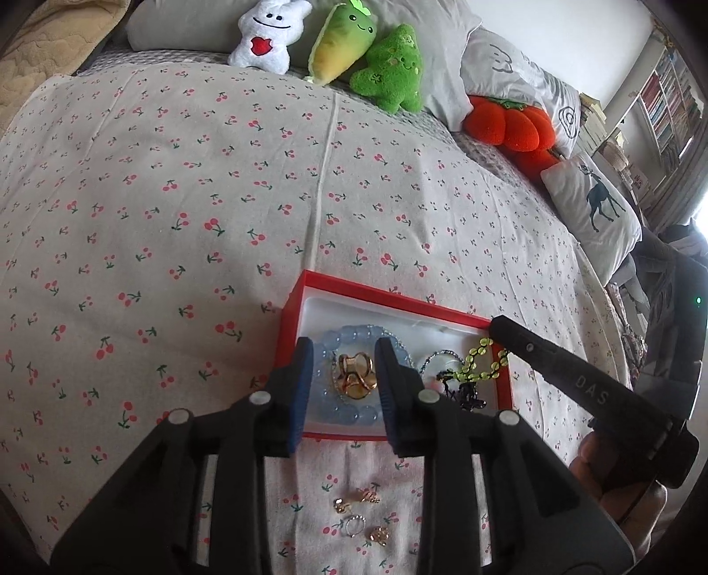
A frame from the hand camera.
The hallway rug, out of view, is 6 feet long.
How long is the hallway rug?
The hallway rug is 6 feet long.

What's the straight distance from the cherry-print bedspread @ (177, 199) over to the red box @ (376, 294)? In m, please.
approximately 0.181 metres

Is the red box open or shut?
The red box is open.

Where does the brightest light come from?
The right side

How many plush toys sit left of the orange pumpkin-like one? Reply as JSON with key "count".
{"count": 3}

